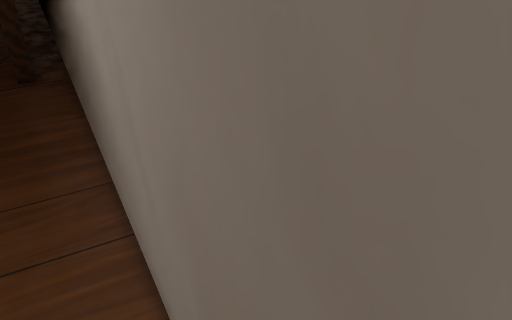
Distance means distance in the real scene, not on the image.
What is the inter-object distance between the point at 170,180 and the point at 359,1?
39.0 cm

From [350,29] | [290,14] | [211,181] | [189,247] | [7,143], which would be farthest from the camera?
[7,143]

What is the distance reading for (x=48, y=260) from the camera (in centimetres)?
90.7

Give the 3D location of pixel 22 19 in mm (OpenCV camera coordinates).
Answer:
(-909, -547, 1786)

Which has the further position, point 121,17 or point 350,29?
point 121,17

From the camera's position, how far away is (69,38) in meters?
1.155

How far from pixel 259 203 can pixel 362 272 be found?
4.07 inches

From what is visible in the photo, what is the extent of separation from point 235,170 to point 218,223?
0.087 meters

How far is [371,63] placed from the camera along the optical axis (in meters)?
0.166

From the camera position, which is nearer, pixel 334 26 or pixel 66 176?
pixel 334 26

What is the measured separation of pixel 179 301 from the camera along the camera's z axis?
67.8cm

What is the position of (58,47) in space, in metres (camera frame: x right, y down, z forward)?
(-0.684, -0.390, 1.590)

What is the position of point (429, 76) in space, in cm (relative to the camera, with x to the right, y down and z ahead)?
(5.4, -2.6, 14.4)

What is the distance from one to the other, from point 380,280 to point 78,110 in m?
1.272

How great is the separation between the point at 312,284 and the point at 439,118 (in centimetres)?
14.3

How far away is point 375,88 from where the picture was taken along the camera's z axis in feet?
0.551

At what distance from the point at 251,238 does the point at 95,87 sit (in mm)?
712

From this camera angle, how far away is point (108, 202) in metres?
1.040

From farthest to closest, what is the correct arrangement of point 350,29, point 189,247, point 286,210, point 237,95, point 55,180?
point 55,180
point 189,247
point 237,95
point 286,210
point 350,29

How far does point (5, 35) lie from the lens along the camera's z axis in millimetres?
1315

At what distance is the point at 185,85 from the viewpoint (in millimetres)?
377

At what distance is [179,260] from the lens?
595 millimetres

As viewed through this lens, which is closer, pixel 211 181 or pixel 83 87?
pixel 211 181
